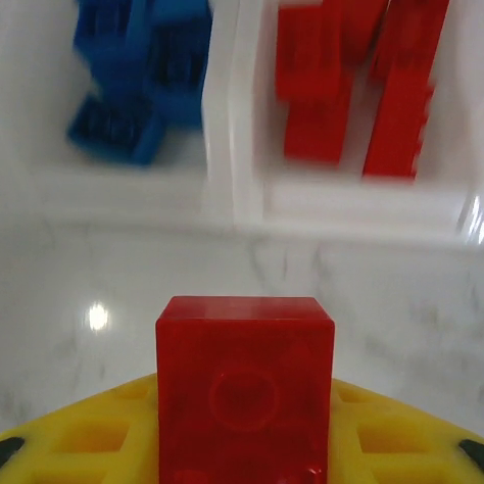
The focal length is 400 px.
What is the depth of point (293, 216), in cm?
19.3
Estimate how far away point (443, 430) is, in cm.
6.7
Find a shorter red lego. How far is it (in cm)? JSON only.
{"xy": [317, 126], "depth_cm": 22.0}
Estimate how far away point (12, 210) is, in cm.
22.2
